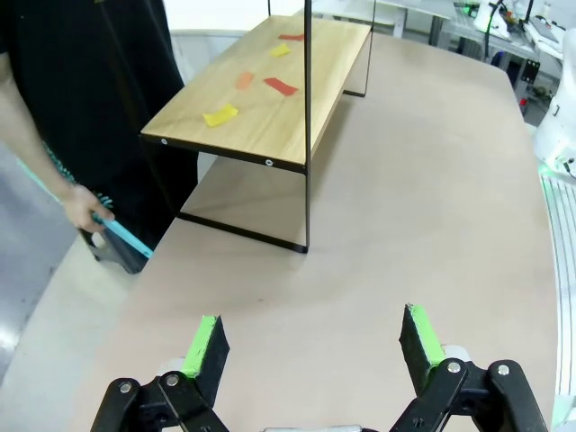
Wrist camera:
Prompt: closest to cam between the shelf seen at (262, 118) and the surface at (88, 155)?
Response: The shelf seen at (262, 118)

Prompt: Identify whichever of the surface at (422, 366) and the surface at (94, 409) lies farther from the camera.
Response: The surface at (94, 409)

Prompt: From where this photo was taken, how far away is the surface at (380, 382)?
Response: Approx. 0.327 metres

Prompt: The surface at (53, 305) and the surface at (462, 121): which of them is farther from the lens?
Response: The surface at (53, 305)

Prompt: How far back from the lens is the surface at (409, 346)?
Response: Approx. 0.122 metres

